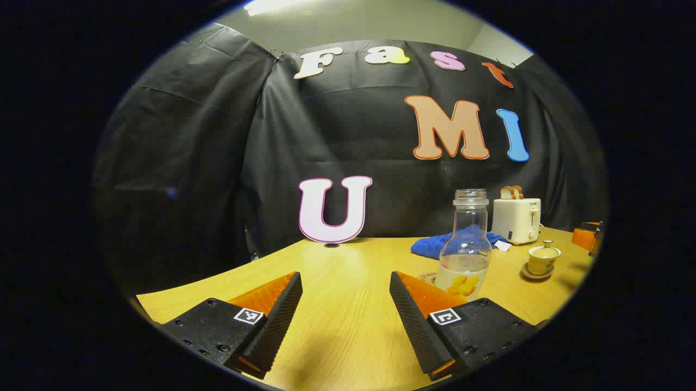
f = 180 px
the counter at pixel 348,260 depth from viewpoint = 0.52 meters
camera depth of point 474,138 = 0.64 meters
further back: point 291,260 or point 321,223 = point 321,223
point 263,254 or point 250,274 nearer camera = point 250,274
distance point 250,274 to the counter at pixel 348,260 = 0.30 meters
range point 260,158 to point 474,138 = 1.10 meters
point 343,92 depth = 0.78 meters
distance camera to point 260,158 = 0.82 meters
